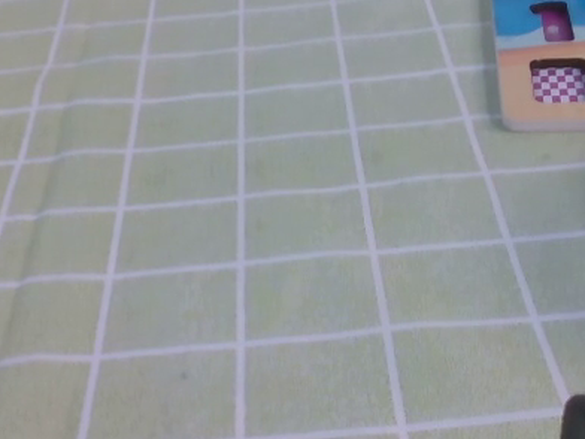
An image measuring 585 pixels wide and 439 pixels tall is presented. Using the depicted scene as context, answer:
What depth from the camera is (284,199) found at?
0.388 meters

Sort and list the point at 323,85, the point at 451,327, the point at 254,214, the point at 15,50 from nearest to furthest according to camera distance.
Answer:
the point at 451,327 < the point at 254,214 < the point at 323,85 < the point at 15,50

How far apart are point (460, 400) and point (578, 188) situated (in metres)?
0.122

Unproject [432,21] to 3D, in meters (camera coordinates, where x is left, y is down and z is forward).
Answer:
(-0.075, -0.106, 0.496)

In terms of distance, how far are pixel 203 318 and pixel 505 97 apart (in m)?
0.179

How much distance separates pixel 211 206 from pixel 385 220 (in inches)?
3.00

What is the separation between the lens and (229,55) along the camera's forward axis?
0.494 m

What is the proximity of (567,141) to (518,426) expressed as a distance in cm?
15.9

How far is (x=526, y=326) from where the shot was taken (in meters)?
0.313

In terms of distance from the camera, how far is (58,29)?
54.2cm

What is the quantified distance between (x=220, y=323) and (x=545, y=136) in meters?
0.170

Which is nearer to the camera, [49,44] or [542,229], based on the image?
[542,229]

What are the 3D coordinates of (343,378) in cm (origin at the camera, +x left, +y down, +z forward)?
(-1.7, 5.4, 30.5)

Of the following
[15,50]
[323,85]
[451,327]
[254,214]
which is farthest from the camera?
[15,50]

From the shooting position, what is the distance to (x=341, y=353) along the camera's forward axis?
314mm

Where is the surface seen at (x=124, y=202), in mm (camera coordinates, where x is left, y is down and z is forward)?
(74, -8, 401)

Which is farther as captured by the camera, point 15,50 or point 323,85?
point 15,50

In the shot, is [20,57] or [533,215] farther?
[20,57]

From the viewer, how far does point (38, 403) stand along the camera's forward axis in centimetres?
31.2

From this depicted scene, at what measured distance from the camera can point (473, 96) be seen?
43.4 centimetres

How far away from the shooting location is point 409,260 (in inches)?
13.68

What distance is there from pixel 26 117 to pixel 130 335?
181 mm

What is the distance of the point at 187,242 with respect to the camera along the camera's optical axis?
14.71 inches
